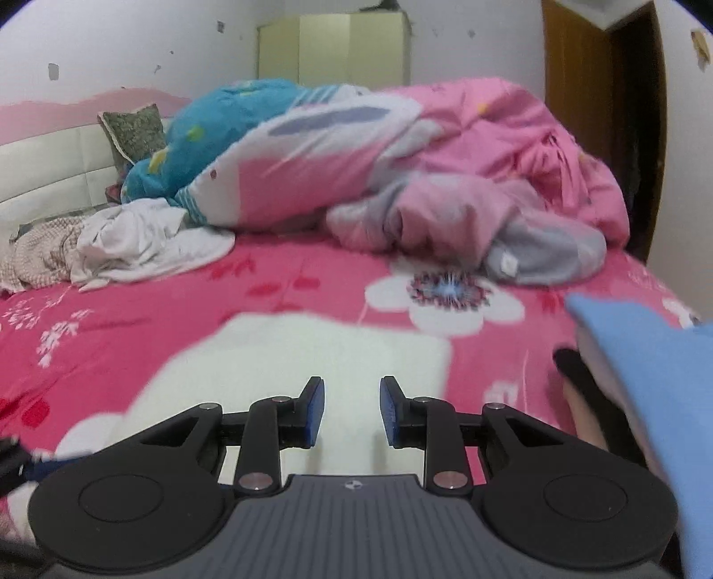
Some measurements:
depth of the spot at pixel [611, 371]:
18 cm
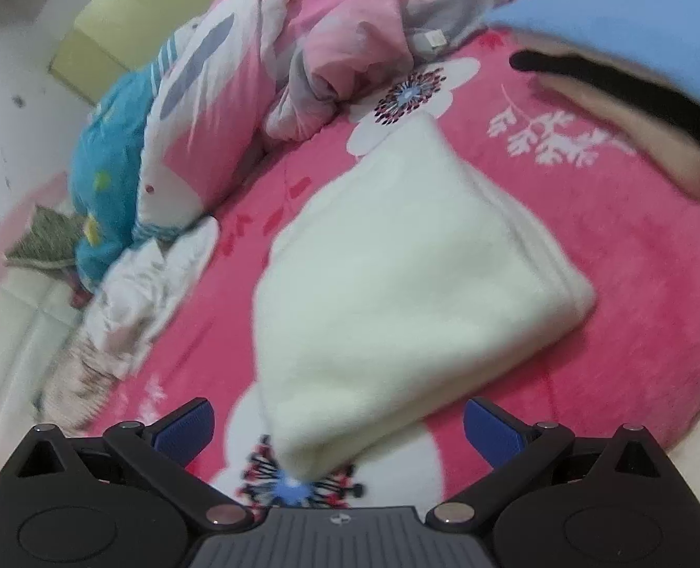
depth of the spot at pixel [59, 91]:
164 cm
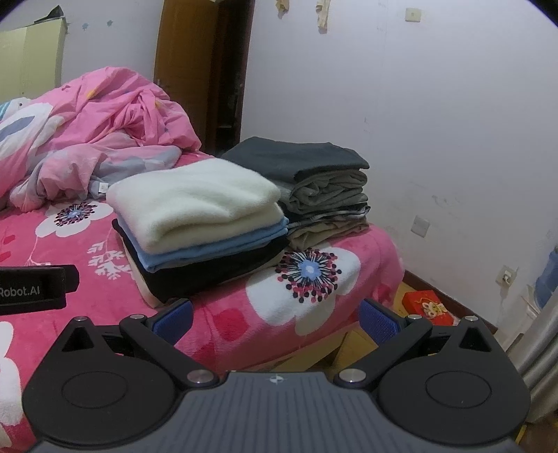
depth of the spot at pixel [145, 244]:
27 cm
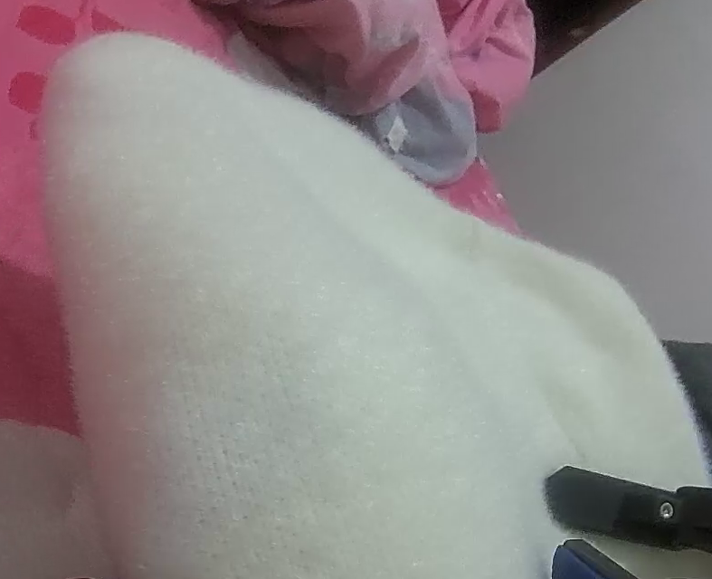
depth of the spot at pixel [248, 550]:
10 cm
